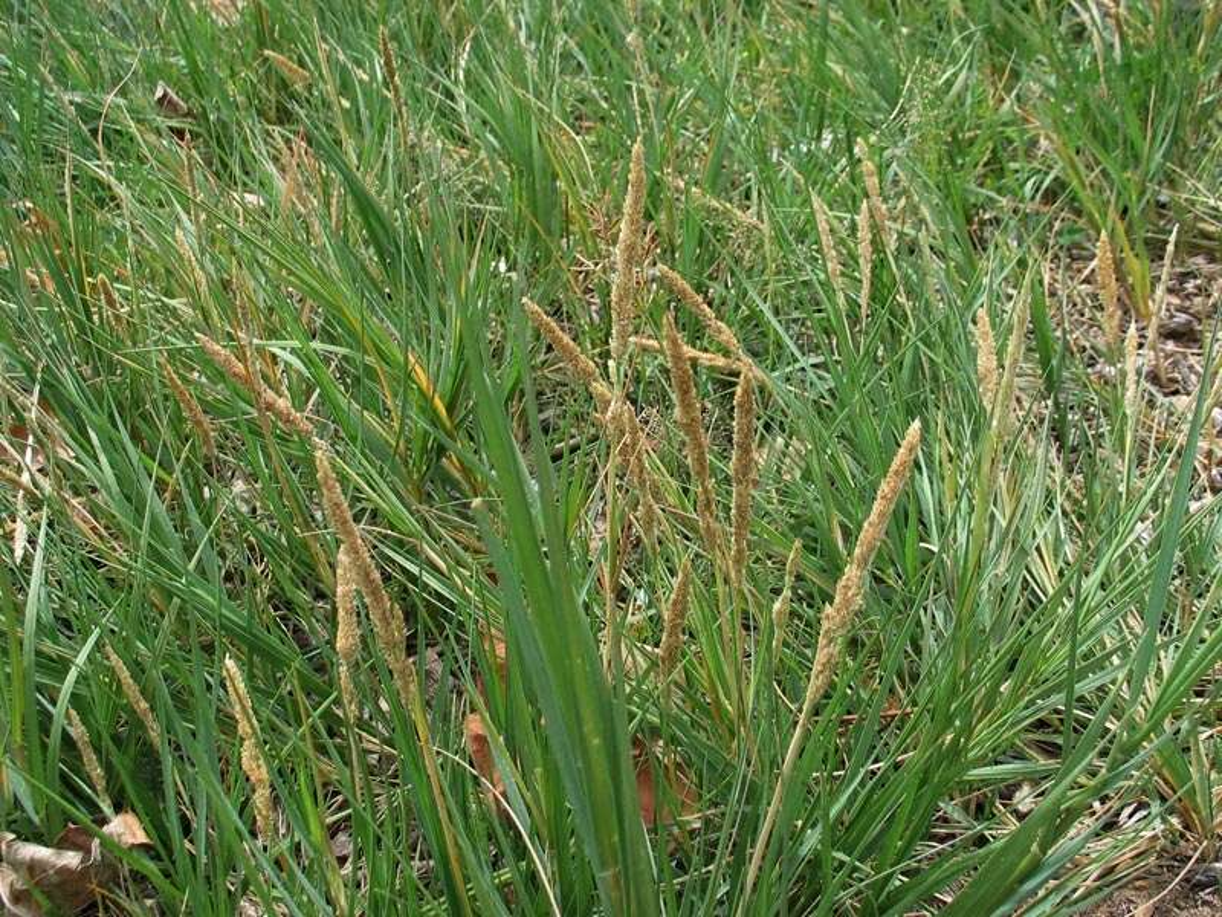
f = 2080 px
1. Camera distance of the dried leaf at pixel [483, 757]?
1095 millimeters.
